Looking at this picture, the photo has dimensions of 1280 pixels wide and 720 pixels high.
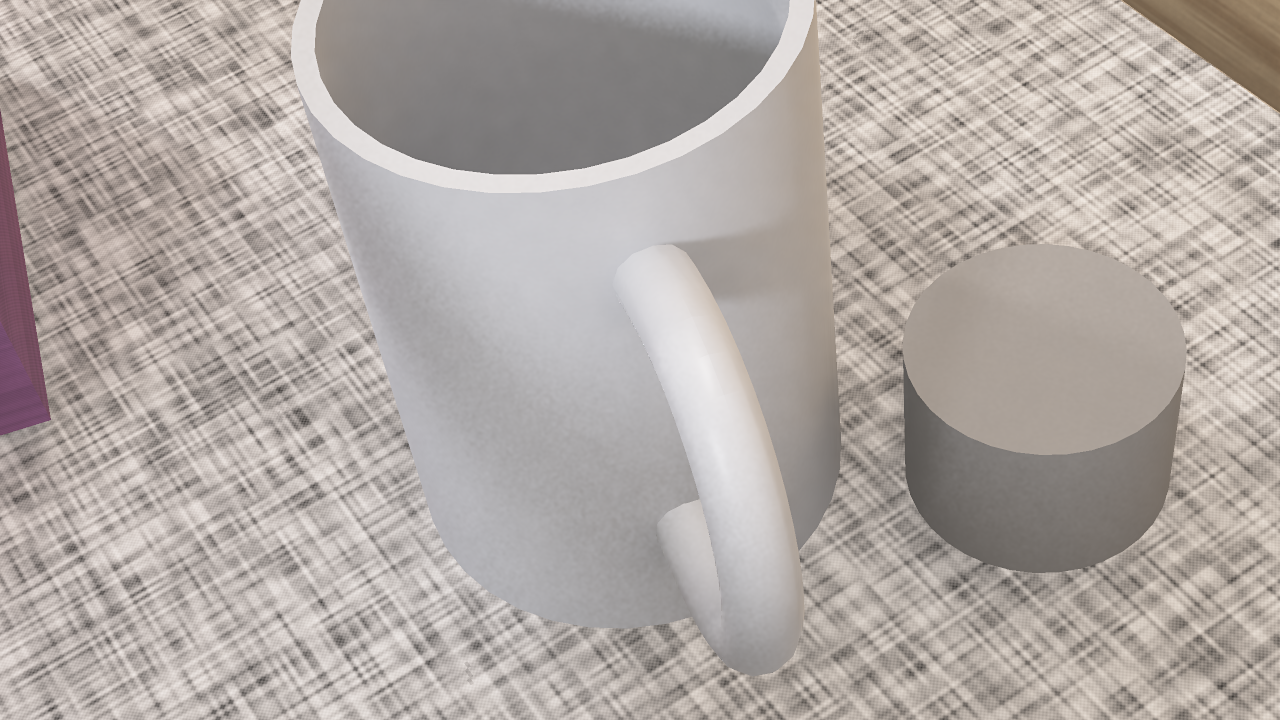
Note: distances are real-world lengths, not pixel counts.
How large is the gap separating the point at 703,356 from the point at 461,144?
0.09m

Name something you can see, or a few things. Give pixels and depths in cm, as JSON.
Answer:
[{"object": "cylinder", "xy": [1041, 406], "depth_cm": 28.6}]

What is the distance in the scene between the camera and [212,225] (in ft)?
1.21

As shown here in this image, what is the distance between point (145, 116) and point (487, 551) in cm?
13.7

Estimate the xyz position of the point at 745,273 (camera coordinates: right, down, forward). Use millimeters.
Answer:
(13, -11, 257)

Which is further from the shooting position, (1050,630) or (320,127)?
(1050,630)

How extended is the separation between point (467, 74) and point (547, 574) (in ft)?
0.24

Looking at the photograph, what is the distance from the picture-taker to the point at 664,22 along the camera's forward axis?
0.29 metres

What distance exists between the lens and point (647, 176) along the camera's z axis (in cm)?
23.6

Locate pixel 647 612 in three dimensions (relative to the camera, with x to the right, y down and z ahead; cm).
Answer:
(0.1, 3.7, 30.0)

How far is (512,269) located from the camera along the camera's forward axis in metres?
0.25

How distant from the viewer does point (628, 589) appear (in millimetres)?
295

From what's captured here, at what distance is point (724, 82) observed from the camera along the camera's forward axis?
29.6 centimetres

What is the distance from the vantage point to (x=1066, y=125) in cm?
36.1

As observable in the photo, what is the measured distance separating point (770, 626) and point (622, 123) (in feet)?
0.32

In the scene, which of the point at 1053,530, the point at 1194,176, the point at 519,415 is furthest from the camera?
the point at 1194,176

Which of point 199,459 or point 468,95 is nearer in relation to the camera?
point 468,95

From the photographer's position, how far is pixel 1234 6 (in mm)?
787
